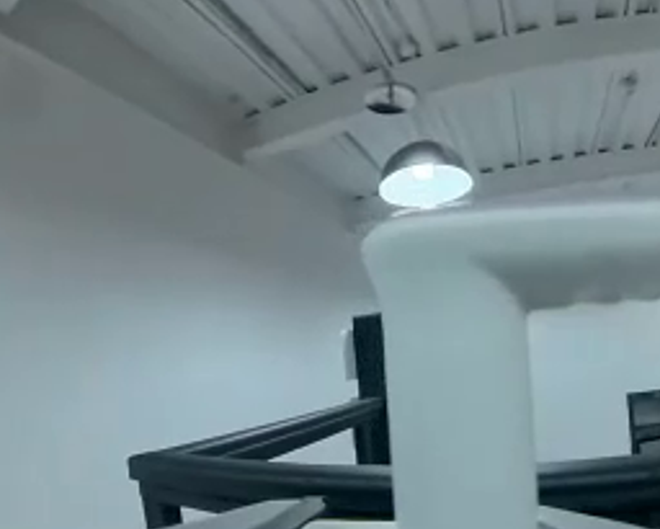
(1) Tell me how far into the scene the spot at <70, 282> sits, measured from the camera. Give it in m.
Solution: 1.78 m
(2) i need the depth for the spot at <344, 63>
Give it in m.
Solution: 2.48 m
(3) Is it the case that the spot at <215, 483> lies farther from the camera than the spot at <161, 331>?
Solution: no
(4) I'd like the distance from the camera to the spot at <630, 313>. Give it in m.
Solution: 4.19 m
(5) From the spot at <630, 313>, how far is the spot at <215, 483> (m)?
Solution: 5.56 m
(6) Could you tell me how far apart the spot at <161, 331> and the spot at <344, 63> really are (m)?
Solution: 2.01 m
